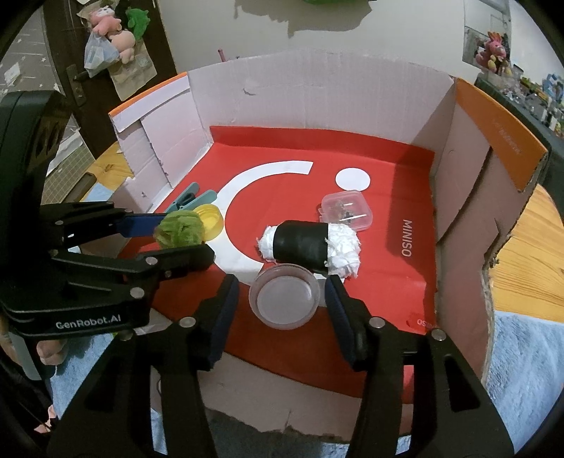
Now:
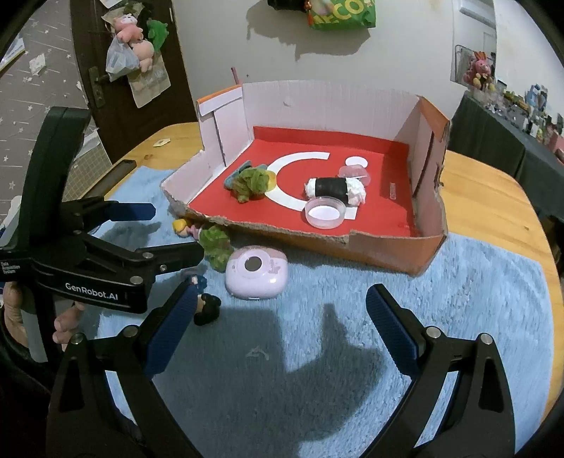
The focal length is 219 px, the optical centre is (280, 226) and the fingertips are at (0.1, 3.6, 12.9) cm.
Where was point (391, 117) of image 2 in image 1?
[408, 108]
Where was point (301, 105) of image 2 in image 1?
[270, 92]
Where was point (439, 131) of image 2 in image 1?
[517, 163]
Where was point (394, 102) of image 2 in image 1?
[413, 85]
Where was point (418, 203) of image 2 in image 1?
[446, 262]
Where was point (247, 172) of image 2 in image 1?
[168, 222]
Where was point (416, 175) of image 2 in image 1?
[446, 210]
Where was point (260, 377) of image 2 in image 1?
out of view
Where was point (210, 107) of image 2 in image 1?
[134, 115]
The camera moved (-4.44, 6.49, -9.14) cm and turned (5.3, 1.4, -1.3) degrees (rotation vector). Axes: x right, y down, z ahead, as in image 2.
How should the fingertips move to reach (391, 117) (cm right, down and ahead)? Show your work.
Match in image 1: (408, 108)
Lens distortion: too large to triangulate
Estimated depth ≈ 24.3 cm
Right of the camera ≈ 15.1 cm
Down from the camera ≈ -14.8 cm
Offset = (right, down, depth) - fingertips = (15.1, -14.8, 24.3) - (0.1, 3.6, 12.9) = (15.0, -18.4, 11.4) cm
Between the fingers? no
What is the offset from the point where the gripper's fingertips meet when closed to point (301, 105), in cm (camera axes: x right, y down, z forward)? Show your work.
Match in image 1: (270, 92)
Lens distortion: too large to triangulate
Estimated depth ≈ 28.6 cm
Right of the camera ≈ 3.1 cm
Down from the camera ≈ -17.9 cm
Offset = (right, down, depth) - fingertips = (3.1, -17.9, 28.6) - (0.1, 3.6, 12.9) = (3.0, -21.5, 15.7) cm
Between the fingers? no
